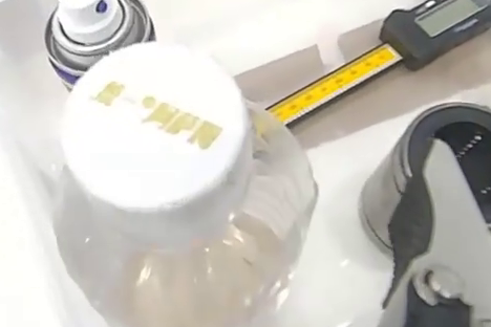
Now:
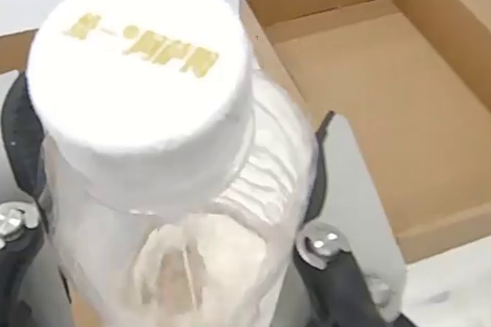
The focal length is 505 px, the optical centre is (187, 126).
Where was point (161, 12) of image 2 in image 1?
moved
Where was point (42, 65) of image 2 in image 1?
moved
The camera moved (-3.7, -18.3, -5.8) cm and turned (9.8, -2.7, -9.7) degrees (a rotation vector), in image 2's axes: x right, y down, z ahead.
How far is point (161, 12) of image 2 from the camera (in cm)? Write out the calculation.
Match in image 1: it moved, so can't triangulate
Depth by eye ≈ 8.9 cm
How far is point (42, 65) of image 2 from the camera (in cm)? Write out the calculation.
Match in image 1: it moved, so can't triangulate
Depth by eye ≈ 8.5 cm
